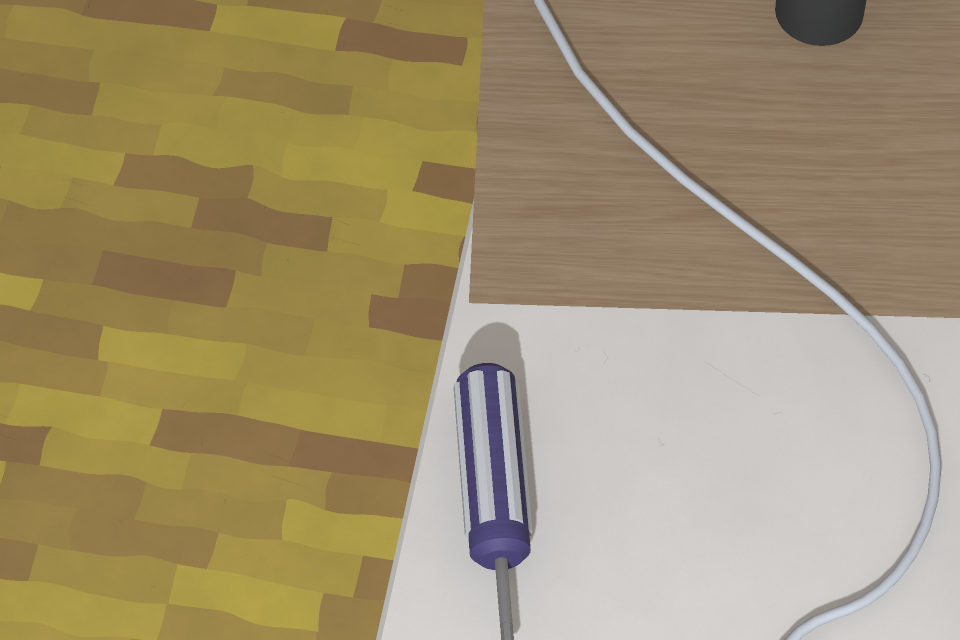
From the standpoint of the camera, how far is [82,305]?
1.851 m

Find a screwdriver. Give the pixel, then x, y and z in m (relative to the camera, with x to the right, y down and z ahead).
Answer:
(493, 475), at (0.004, 0.052, 0.927)

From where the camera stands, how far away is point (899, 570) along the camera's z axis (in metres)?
0.926

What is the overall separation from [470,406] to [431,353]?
2.909 ft

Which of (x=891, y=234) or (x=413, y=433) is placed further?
(x=413, y=433)

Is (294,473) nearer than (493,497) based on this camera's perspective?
No

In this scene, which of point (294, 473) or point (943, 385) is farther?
point (294, 473)

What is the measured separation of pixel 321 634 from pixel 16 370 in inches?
11.08

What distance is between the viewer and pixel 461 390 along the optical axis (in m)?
0.951

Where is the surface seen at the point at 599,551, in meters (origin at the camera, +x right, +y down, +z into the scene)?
(0.040, 0.078, 0.935)

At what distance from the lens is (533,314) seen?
38.81 inches

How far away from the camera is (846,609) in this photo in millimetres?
919

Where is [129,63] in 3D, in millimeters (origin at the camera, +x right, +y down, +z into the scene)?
(-247, -181, 1958)

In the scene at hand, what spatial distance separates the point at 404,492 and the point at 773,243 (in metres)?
0.805

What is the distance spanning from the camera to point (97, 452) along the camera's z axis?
179.1 cm

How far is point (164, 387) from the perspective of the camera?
1817 mm

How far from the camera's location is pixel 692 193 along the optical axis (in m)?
1.013

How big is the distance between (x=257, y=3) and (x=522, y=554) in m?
1.122
